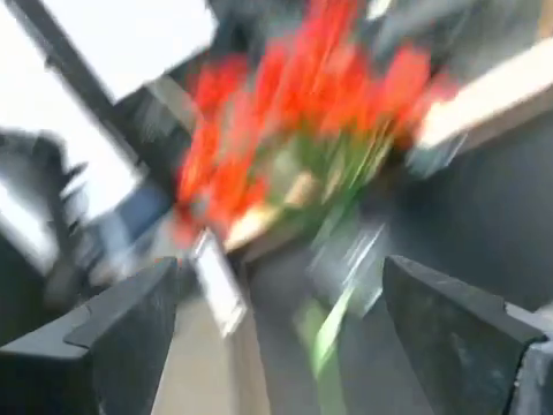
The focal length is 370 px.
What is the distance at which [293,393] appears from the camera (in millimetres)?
458

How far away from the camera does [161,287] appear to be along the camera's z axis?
0.088m

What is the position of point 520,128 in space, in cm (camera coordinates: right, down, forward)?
(39.8, -12.9, 63.3)

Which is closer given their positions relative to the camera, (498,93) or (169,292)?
(169,292)

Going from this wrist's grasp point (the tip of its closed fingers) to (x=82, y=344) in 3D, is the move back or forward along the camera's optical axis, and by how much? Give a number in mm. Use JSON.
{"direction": "back", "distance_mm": 51}

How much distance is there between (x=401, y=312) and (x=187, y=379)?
1.742 feet

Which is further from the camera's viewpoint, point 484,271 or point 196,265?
point 196,265

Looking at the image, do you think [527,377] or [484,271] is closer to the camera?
[527,377]

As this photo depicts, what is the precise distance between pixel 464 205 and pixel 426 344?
0.535 metres

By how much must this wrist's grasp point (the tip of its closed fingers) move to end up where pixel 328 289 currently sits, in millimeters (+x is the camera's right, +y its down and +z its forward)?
(72, 102, 444)

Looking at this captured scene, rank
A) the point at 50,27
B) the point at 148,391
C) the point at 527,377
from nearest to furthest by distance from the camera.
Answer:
the point at 527,377 < the point at 148,391 < the point at 50,27

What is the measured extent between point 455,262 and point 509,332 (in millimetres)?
477

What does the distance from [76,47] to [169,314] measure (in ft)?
1.595

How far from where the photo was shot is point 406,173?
0.641 m

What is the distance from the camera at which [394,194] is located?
2.129 ft

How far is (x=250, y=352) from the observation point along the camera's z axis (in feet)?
1.750

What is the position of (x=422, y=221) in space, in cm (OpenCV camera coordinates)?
(21.8, 2.2, 57.4)

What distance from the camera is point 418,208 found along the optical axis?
0.600m

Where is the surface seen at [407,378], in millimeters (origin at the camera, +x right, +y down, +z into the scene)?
(142, 187, 415)

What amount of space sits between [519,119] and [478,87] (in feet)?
0.501

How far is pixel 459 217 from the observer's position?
1.806 ft

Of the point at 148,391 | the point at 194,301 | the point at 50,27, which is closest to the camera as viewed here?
the point at 148,391

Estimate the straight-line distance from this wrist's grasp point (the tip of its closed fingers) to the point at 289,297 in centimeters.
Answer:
48.3

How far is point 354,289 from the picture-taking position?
1.751 ft

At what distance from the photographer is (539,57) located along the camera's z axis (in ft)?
2.441

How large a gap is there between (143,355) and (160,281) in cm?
1.7

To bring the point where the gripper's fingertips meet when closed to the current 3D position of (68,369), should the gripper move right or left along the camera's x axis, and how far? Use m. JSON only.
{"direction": "left", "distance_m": 0.034}
